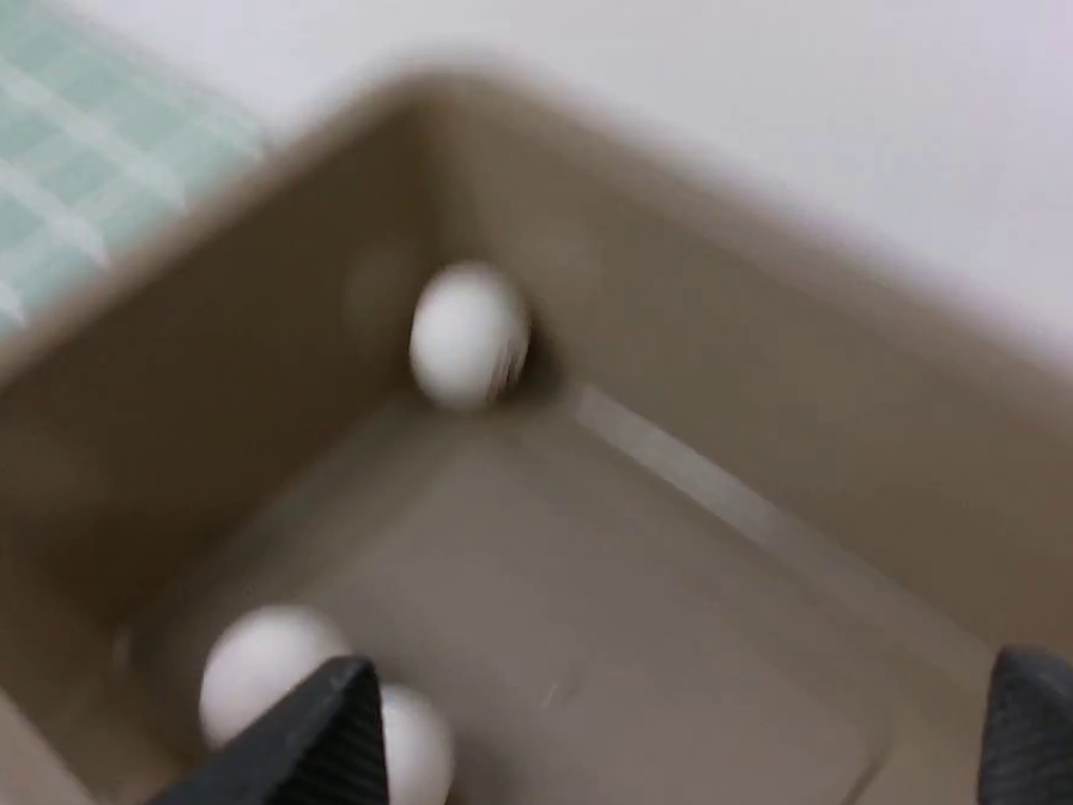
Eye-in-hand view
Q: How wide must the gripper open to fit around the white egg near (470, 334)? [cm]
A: 4 cm
